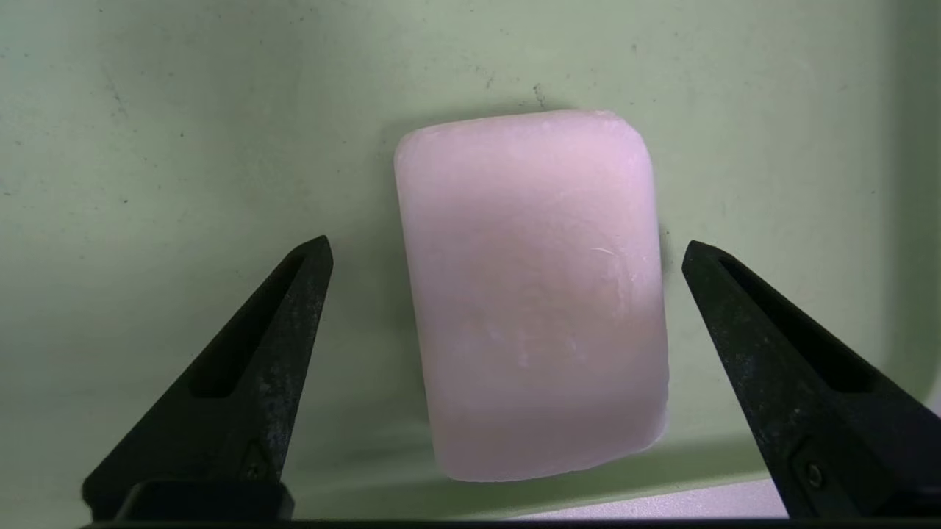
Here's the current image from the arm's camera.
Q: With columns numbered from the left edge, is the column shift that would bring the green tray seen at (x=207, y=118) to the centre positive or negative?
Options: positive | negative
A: positive
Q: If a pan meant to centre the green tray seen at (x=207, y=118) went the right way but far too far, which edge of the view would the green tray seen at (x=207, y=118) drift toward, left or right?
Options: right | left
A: right
